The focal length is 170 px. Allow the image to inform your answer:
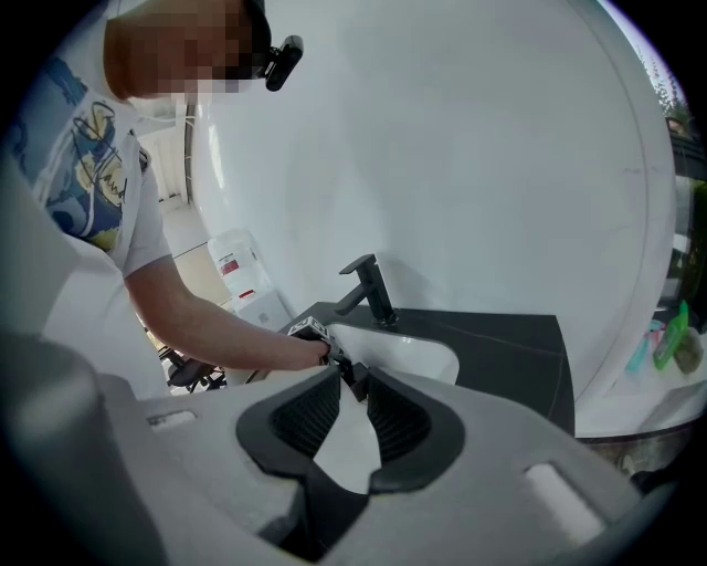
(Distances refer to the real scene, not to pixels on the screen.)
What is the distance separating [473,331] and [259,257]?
1.126 metres

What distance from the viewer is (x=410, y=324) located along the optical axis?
1.293 feet

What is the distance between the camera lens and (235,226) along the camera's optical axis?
1.042m

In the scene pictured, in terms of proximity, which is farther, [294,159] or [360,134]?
[294,159]

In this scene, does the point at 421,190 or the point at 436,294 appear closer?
the point at 421,190

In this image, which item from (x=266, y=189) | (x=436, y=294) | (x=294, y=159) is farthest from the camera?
(x=266, y=189)

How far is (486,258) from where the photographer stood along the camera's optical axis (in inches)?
10.72

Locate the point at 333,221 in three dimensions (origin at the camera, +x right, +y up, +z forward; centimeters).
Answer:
(-6.3, 18.0, 47.4)

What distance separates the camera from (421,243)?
34.7 centimetres

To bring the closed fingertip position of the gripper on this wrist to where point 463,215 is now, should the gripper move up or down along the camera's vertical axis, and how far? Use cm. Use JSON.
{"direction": "up", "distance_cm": 17.8}

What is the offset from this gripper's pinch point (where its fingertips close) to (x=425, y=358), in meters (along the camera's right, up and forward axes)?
(0.165, -0.116, 0.229)

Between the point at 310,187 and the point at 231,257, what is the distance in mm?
731

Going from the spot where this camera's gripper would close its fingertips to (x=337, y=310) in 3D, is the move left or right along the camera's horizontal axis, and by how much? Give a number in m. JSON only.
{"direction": "left", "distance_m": 0.028}

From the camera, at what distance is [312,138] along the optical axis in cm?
36.8

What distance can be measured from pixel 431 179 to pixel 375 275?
235 mm

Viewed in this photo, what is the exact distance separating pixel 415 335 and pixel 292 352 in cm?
26.6

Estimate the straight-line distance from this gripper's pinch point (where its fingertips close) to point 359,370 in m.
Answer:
0.363

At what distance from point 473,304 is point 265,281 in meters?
1.097

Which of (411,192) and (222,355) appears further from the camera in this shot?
(411,192)

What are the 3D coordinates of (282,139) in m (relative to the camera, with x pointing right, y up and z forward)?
(-0.237, 0.470, 0.424)

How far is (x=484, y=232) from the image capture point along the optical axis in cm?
25.5

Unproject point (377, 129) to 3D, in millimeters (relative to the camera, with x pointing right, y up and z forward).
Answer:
(47, 316, 273)

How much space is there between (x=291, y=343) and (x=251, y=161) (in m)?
0.786

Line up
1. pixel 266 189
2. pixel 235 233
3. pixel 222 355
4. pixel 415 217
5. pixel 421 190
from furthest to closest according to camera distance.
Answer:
pixel 235 233
pixel 266 189
pixel 415 217
pixel 421 190
pixel 222 355

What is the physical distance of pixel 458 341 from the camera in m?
0.293

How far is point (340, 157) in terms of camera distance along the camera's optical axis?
13.95 inches

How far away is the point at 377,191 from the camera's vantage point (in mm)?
349
